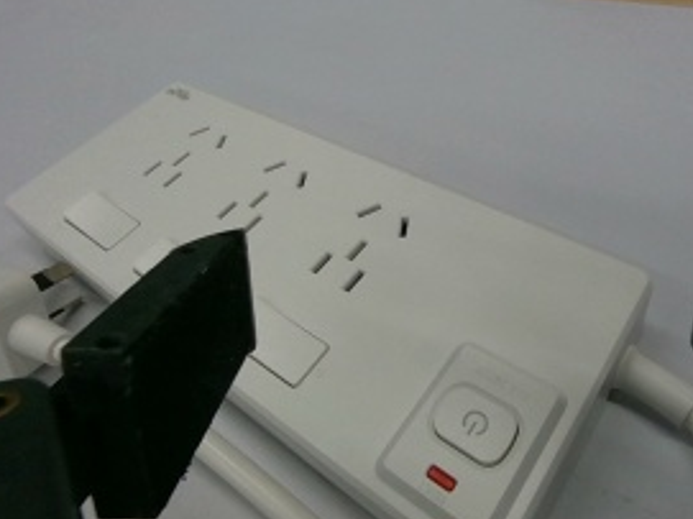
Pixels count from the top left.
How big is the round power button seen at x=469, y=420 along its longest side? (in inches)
0.8 inches.
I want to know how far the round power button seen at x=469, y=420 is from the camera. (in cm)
12.5 centimetres.
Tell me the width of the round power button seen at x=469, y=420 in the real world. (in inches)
0.5 inches.
